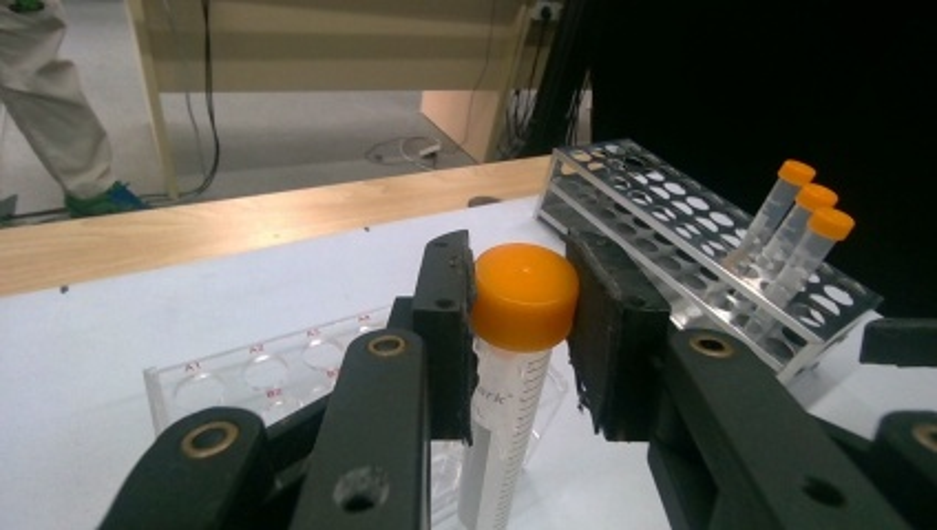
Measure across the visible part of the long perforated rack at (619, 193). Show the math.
Physical size ≈ 24.4 cm
Edges: (551, 168), (829, 341)
Size in the image = √((829 - 551)² + (341 - 168)²) = 327 px
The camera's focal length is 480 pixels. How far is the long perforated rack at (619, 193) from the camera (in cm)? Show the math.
Depth = focal length · physical size / size in the image = 480 · 24.4 / 327 = 35.8 cm
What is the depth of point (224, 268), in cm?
33.0
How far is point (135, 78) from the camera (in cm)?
205.4
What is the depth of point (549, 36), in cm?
173.7
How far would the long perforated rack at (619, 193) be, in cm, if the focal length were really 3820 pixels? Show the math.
Depth = focal length · physical size / size in the image = 3820 · 24.4 / 327 = 285.0 cm
